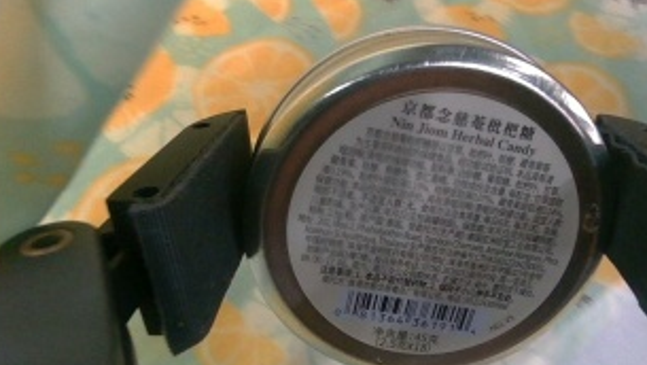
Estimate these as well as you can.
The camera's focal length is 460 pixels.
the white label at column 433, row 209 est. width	58 millimetres.
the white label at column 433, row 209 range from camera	90 millimetres.
